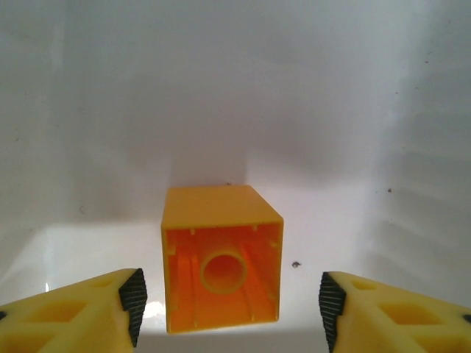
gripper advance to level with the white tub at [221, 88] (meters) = 0.042
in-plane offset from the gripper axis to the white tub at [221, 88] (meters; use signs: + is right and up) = -0.005, 0.055
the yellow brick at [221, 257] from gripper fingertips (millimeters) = 18
